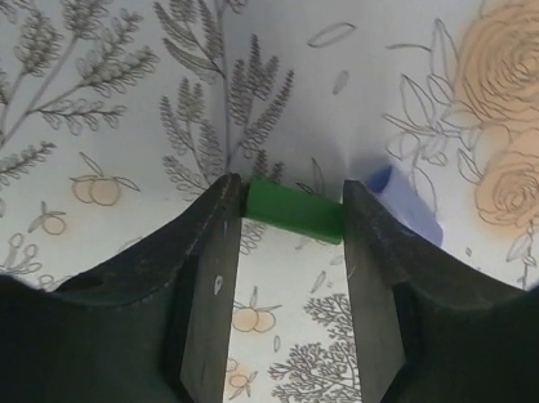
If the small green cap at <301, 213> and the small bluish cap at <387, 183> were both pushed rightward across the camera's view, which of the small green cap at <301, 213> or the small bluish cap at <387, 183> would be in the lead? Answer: The small bluish cap
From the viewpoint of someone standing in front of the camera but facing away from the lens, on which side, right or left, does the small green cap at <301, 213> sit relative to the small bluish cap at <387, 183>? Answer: Left
